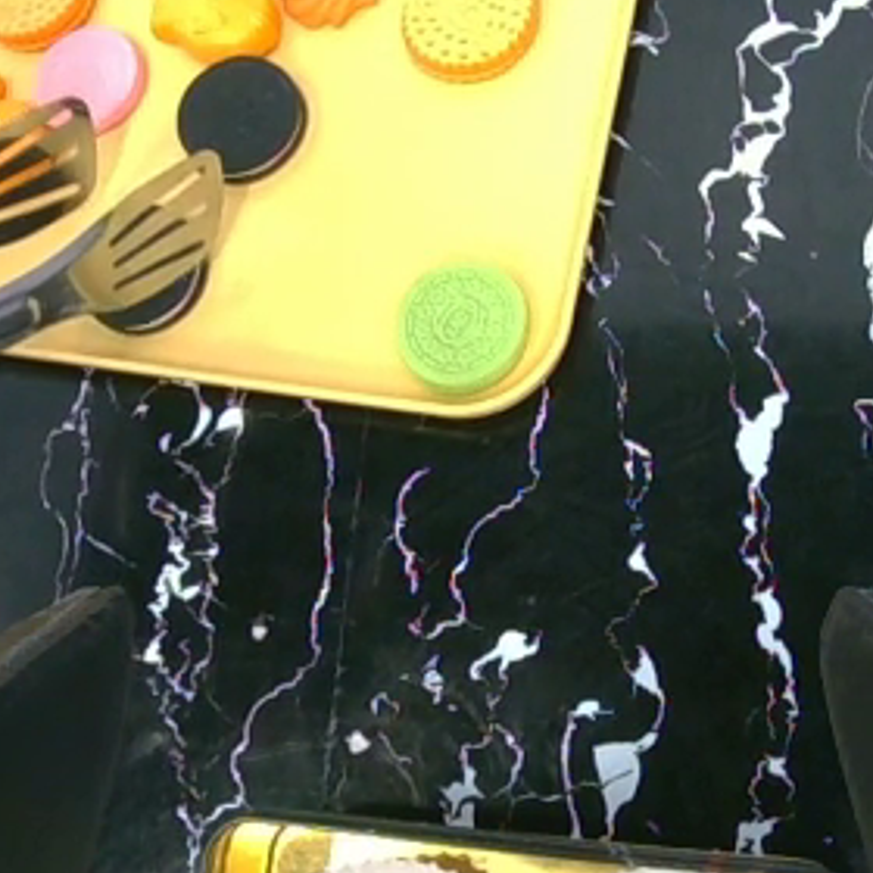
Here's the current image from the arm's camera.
> Hey, can you tell me if the green cookie is narrower than 9.6 centimeters?
yes
> Given the location of the green cookie at pixel <466, 322>, what camera-frame translation (left/right, up/down, forward/back) would bring the yellow tray at pixel <381, 201> to it? In centimeters, please. Positive means right and down and forward.
+3.0, +4.5, -2.6
